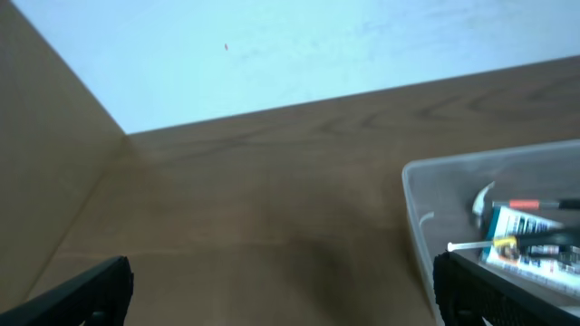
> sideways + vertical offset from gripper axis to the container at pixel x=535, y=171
32.9 cm right, then 11.1 cm down
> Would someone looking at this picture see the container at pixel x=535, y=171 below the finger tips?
No
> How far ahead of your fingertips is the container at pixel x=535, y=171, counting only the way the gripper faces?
Around 28.0 cm
